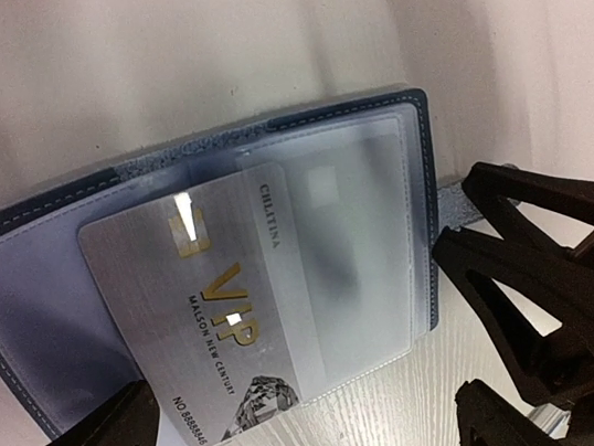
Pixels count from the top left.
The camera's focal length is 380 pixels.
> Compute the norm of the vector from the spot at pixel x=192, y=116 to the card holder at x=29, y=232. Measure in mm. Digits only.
53
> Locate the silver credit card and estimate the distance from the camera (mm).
x=201, y=309, 104 mm
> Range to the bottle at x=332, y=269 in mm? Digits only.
no bottle in view
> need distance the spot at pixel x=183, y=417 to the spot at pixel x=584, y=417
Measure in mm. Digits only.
145
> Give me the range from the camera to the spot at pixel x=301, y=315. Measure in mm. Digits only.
120
